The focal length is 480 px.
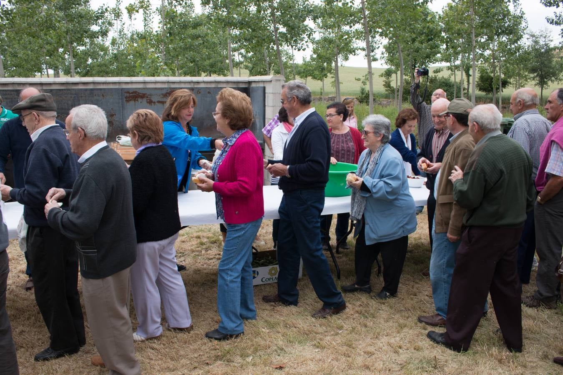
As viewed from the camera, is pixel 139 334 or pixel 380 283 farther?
pixel 380 283

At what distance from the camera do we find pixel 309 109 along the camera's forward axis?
12.3ft

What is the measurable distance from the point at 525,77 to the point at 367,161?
31.5m

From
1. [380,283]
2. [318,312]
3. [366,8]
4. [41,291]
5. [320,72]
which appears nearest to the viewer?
[41,291]

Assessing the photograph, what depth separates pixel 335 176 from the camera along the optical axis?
4703mm

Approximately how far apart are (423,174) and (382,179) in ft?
10.0

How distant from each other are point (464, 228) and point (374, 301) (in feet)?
4.37

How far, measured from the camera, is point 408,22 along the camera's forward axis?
58.7 feet

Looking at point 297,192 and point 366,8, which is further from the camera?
point 366,8

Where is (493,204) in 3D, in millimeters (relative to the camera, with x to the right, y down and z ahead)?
(1411, 115, 3186)

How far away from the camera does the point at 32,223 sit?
318 centimetres

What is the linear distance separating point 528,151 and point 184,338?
11.8ft

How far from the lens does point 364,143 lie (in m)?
4.28

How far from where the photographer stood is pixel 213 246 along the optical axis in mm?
6145

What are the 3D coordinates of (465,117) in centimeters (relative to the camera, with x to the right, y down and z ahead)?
(139, -53, 362)

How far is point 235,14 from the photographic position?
18.0 meters

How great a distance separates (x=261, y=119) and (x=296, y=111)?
18.5 feet

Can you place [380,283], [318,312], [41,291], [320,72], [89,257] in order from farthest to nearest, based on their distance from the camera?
[320,72] → [380,283] → [318,312] → [41,291] → [89,257]

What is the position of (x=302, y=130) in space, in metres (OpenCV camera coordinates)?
(0.16, -0.44, 3.68)

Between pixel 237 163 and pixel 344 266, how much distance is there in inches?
99.9

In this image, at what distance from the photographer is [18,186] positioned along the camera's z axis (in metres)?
4.21

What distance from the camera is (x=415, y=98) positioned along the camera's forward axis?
6477 mm
